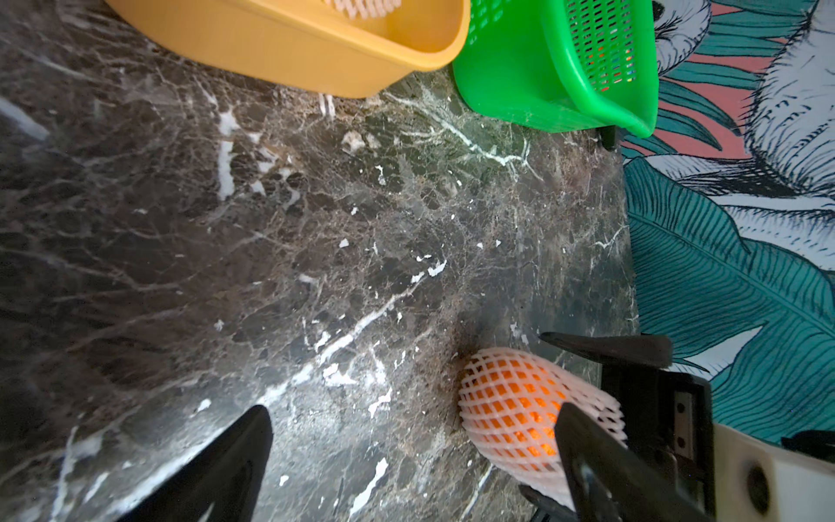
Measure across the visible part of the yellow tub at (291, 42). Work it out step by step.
Actual span ~ 12.4 cm
Edge pixels: (168, 48), (460, 48)
Span in the image = 460 - 168 = 292 px
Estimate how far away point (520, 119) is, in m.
0.27
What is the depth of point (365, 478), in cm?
17.2
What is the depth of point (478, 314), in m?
0.25
